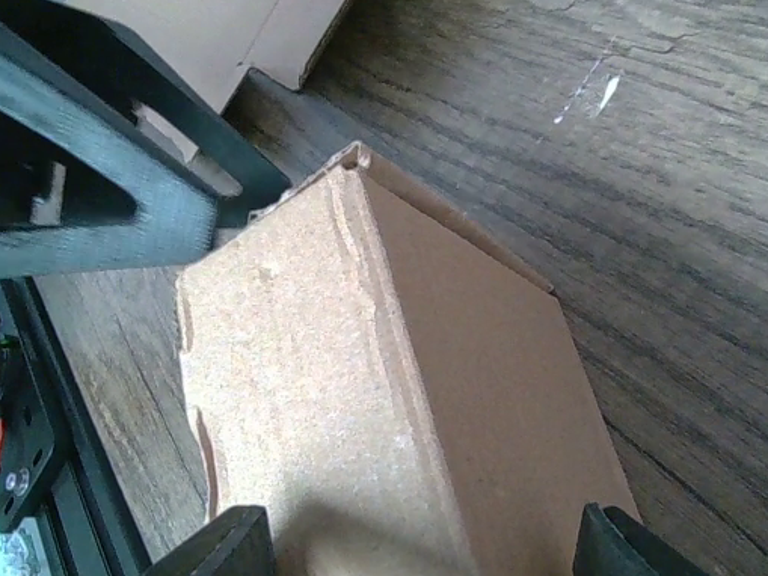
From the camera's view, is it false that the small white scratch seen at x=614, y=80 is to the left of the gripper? Yes.
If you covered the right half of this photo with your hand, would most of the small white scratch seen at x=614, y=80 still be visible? No.
